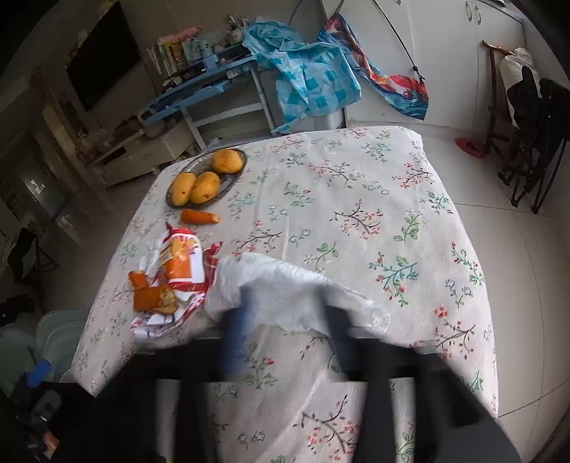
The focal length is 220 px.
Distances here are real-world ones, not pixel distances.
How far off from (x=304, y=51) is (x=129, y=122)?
1.44 meters

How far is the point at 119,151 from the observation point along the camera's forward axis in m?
1.50

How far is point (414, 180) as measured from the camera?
23.3 cm

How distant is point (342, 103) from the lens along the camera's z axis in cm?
85.2

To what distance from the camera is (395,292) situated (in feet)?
0.54

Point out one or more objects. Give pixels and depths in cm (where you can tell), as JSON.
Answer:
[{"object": "carrot stub", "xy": [200, 216], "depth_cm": 28.4}, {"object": "orange-and-white snack wrapper", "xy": [182, 264], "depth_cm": 20.9}, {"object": "floral-cloth table", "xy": [356, 185], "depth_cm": 25.3}, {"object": "blue checked bag", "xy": [314, 78], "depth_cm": 80.9}, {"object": "blue desk", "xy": [214, 78], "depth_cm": 83.1}, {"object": "crumpled clear plastic bag", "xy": [285, 281]}]

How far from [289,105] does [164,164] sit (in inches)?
49.11

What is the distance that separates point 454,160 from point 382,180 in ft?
3.36

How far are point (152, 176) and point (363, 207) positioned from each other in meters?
1.95

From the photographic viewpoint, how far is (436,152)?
0.90 m

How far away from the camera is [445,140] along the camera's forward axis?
37.12 inches

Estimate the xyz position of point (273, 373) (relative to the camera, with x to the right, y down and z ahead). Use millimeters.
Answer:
(-9, 107, 152)

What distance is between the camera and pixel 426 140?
97.4 cm

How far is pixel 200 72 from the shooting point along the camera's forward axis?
3.603 ft

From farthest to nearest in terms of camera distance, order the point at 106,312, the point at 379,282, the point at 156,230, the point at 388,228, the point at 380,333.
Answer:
the point at 156,230, the point at 106,312, the point at 388,228, the point at 379,282, the point at 380,333

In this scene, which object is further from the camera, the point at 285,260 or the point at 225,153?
the point at 225,153

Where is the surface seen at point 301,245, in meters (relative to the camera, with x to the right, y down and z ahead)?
(0.017, 0.007, 0.224)

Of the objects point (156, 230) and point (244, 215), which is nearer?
point (244, 215)
